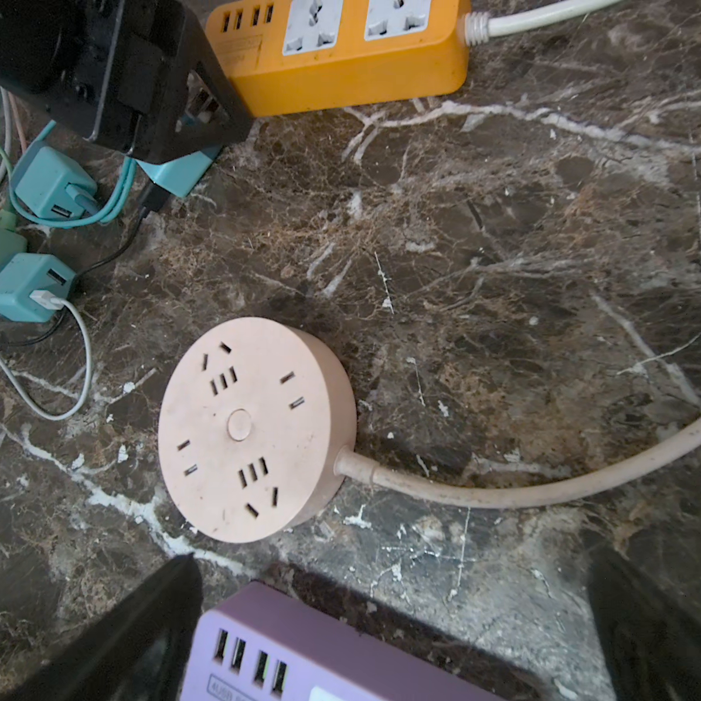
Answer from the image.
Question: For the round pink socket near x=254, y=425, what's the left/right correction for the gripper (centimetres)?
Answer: 6.6cm to the left

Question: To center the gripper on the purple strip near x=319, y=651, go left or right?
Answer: left

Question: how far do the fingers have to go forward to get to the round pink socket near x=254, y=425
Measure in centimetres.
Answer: 9.1cm

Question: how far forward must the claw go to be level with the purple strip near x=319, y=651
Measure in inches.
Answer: 1.3in

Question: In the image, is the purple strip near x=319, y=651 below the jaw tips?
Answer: yes

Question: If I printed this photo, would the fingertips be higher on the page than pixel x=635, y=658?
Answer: yes

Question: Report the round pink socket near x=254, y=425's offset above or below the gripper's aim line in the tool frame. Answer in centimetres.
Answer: 2.8cm down

